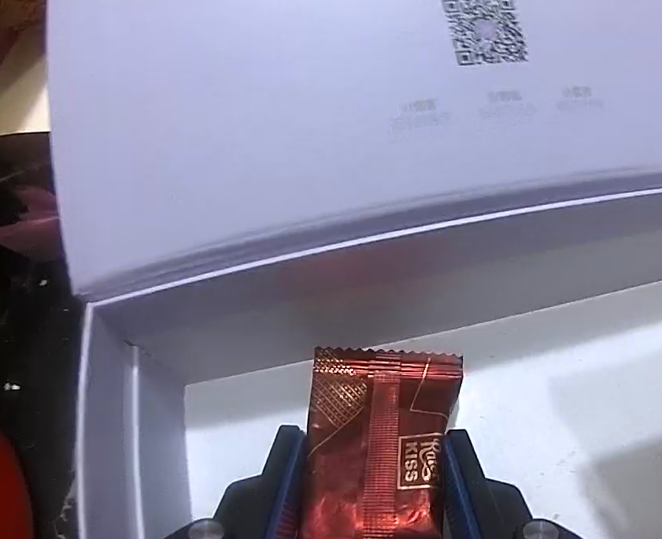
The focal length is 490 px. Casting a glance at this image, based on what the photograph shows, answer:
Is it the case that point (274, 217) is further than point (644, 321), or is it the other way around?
point (644, 321)

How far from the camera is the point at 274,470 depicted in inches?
3.75

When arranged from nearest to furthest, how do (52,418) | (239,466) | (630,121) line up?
(630,121), (239,466), (52,418)

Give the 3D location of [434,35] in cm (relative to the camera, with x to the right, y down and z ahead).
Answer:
(2.3, -5.6, 10.3)

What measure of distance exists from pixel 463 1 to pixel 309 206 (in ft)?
0.21

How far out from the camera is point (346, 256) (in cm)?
11.0

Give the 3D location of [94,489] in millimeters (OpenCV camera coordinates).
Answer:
(-53, 47, 89)

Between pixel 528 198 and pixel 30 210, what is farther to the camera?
pixel 30 210

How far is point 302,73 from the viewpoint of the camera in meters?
0.10

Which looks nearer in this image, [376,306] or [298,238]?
[298,238]

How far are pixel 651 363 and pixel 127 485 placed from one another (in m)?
0.16

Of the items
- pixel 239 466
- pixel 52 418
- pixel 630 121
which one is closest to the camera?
pixel 630 121

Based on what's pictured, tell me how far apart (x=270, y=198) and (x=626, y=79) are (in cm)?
9.7

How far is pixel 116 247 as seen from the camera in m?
0.11

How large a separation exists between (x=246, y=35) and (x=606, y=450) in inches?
5.93

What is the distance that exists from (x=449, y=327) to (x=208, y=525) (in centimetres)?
9.7

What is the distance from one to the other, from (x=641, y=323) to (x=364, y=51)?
0.412 feet

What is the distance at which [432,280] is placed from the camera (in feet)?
0.41

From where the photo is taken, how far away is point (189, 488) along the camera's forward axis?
0.432 ft

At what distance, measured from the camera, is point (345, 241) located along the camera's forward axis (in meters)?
0.11

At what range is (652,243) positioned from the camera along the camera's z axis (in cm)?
12.4

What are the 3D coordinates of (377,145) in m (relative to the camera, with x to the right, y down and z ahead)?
(0.010, -0.028, 0.105)

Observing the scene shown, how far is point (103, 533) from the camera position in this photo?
0.280ft
